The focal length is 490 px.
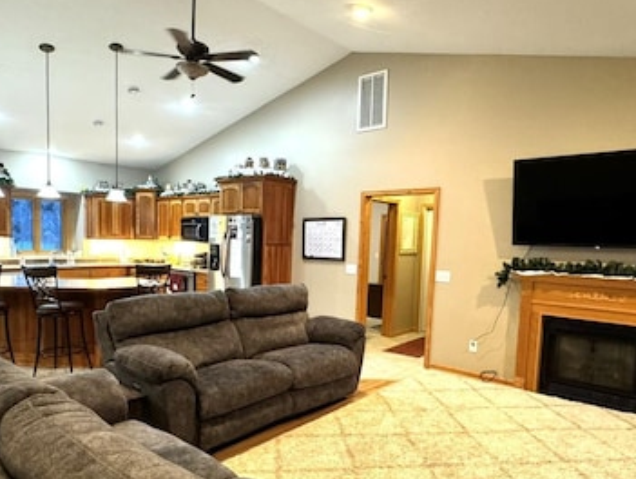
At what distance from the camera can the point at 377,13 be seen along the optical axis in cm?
453

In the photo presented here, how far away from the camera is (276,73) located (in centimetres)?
654

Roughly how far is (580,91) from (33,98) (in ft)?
20.4

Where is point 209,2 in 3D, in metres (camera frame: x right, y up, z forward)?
(-1.05, 2.22, 4.80)

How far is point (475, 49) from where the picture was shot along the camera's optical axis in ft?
16.8

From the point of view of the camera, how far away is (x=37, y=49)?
512 centimetres

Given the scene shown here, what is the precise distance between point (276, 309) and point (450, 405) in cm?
171

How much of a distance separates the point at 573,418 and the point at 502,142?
2669 millimetres

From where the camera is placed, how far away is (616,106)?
4.54 meters

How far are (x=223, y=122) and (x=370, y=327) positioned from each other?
4.03m

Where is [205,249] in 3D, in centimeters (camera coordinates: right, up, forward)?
(-195, -20, 828)

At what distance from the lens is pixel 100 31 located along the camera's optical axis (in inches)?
196

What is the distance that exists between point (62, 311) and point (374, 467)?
3.32 meters

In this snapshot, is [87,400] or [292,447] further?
[292,447]

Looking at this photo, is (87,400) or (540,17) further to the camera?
(540,17)

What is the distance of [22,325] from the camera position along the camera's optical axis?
506cm

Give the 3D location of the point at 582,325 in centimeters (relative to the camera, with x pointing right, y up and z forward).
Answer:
(240, -81, 459)

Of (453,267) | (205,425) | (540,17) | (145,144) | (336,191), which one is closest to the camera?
(205,425)

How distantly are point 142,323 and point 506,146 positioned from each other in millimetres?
3881

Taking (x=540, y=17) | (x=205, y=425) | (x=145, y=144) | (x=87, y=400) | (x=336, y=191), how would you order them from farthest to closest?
(x=145, y=144)
(x=336, y=191)
(x=540, y=17)
(x=205, y=425)
(x=87, y=400)

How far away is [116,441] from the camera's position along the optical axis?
1.05m

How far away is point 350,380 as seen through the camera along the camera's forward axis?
4.08 m
